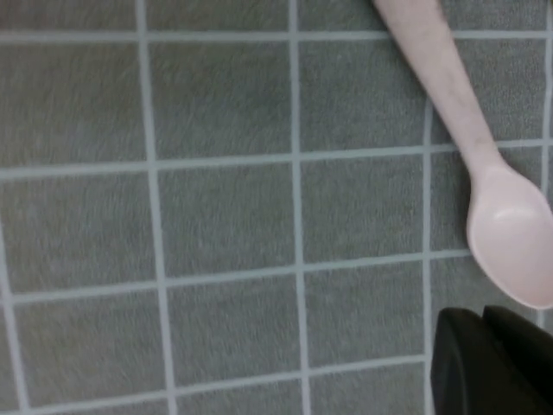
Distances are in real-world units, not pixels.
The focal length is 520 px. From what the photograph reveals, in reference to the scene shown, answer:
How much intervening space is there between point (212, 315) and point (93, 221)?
53mm

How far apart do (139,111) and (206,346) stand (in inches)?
3.46

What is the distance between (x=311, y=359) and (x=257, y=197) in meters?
0.07

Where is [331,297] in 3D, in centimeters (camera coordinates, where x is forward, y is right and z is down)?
(20.1, 2.2, 3.2)

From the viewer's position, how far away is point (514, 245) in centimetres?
21.8

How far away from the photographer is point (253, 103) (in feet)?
0.59

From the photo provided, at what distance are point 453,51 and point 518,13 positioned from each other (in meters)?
0.04

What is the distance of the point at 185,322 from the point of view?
7.38 inches

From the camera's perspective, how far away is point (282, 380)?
202 millimetres

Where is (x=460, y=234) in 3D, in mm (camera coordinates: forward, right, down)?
(209, 74, 8)

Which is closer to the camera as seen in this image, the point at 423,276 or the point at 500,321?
the point at 500,321

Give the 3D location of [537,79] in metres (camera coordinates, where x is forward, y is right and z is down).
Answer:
(0.212, 0.107, -0.055)

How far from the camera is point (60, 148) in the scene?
0.554 ft

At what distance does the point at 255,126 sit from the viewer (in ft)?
0.59

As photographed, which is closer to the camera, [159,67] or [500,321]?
[500,321]

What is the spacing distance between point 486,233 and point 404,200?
1.64 inches

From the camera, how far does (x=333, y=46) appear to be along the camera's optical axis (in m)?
0.18

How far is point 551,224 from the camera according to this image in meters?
0.22

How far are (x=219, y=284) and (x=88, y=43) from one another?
91 mm

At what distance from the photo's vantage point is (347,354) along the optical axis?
20.6 cm
